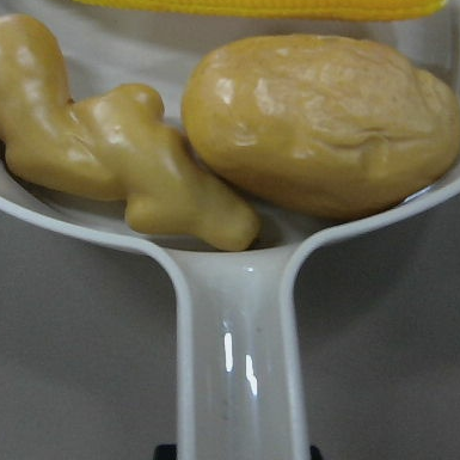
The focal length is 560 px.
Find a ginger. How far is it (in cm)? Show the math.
Pixel: (105, 148)
Edge pixels: (77, 195), (143, 84)
Size in pixels = sqrt((143 - 77)^2 + (195 - 84)^2) = 129 px
Actual size ≈ 4.5 cm
Depth = focal length * actual size / size in pixels = 560 * 4.5 / 129 = 19.5 cm
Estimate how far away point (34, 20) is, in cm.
20.5
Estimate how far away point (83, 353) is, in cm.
20.7
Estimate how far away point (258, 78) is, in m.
0.172
